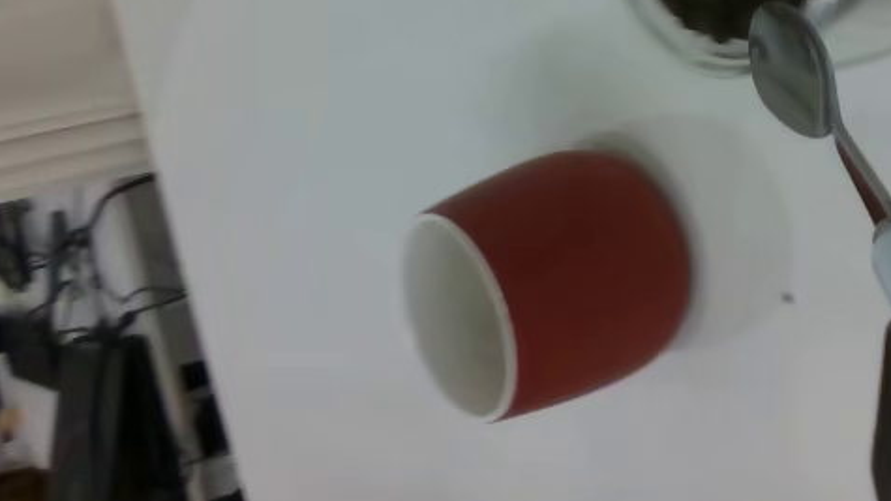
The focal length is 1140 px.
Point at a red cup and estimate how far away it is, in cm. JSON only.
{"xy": [544, 276], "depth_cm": 39.7}
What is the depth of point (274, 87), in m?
0.711
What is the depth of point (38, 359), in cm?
180.1
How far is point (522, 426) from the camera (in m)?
0.569
